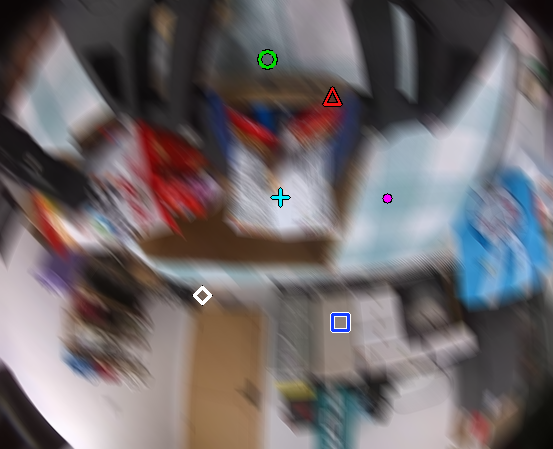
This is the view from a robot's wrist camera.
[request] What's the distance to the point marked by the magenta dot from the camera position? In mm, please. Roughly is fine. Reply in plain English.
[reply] Around 347 mm.
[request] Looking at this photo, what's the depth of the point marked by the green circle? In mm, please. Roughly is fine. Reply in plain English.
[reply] About 175 mm from the camera.
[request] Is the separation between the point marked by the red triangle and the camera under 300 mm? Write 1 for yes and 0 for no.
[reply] 1
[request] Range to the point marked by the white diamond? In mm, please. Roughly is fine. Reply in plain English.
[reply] Estimated at 2822 mm.
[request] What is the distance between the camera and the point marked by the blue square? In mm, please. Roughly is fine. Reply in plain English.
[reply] It's 2076 mm away.
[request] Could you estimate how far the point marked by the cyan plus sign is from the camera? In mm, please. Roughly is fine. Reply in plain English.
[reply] Somewhere near 110 mm.
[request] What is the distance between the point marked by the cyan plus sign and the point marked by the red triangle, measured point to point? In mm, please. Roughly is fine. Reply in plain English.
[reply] Around 74 mm, point to point.
